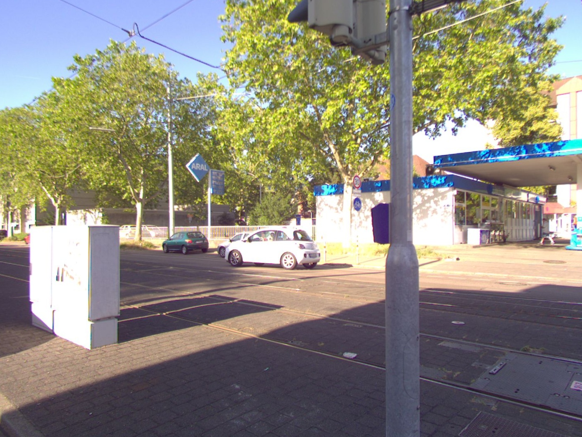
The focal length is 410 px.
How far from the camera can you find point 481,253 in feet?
62.6

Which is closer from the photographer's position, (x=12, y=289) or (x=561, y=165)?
(x=12, y=289)

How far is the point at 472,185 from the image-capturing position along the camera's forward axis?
2498cm

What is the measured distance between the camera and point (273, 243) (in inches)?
568

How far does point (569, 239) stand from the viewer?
4242 centimetres

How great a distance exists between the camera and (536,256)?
690 inches

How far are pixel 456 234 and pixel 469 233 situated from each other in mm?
1087

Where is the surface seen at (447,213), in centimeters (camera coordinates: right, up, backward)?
(874, 24, -2288)

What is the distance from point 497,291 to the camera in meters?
8.63

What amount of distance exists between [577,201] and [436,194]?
36.7 m

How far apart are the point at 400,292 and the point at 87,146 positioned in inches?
1090

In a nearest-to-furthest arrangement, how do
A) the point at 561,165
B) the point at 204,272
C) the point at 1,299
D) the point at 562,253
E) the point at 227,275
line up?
the point at 1,299
the point at 227,275
the point at 204,272
the point at 562,253
the point at 561,165

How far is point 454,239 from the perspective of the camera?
22815mm

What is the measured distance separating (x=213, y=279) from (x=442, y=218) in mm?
15982

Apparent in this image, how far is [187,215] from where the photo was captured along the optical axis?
52.5 metres

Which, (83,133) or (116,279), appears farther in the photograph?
(83,133)

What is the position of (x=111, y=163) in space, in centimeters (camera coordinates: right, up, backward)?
(-1363, 404, -3138)

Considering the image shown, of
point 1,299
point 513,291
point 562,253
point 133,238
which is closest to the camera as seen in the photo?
point 1,299

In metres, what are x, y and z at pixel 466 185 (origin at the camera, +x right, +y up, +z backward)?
(10.29, 1.84, -24.13)

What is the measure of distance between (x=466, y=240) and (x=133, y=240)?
28.7 meters

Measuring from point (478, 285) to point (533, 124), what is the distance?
156 feet

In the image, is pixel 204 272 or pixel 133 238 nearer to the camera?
pixel 204 272

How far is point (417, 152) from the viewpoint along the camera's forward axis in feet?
6.16
